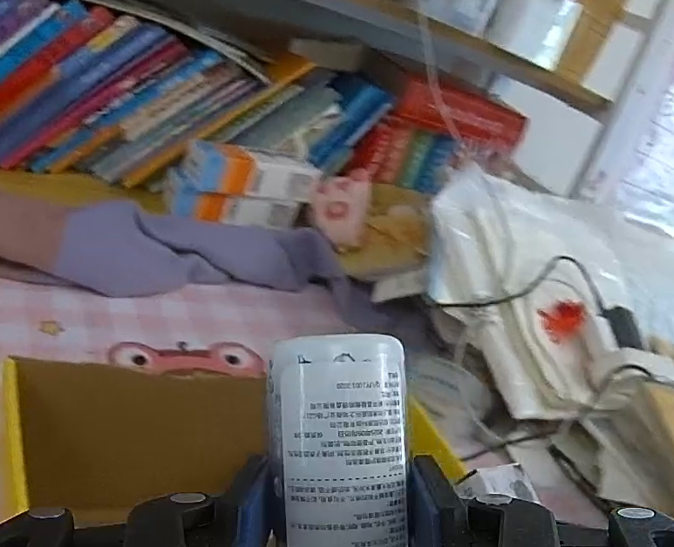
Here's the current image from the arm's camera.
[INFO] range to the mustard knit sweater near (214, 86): no mustard knit sweater in view
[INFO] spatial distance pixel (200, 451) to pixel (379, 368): 257 millimetres
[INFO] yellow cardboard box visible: yes
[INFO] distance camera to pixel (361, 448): 126 millimetres
